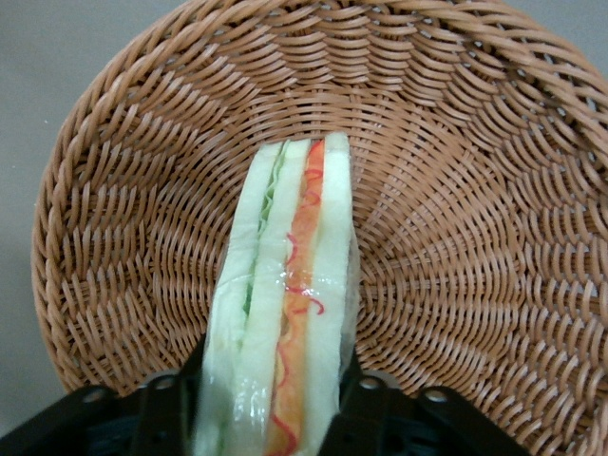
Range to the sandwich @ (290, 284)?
129 millimeters.

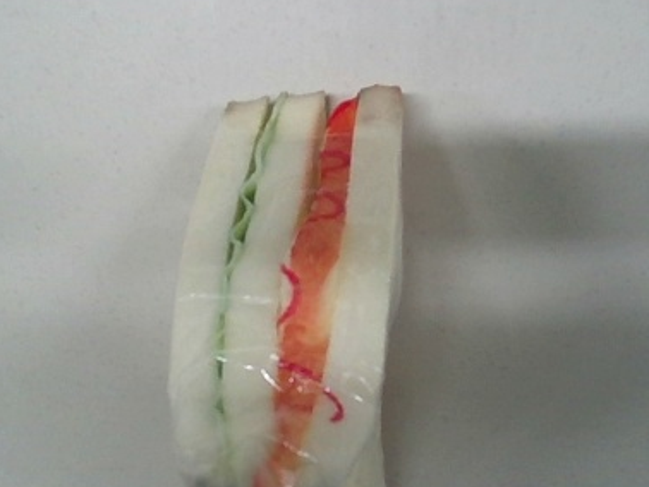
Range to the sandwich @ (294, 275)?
149 millimeters.

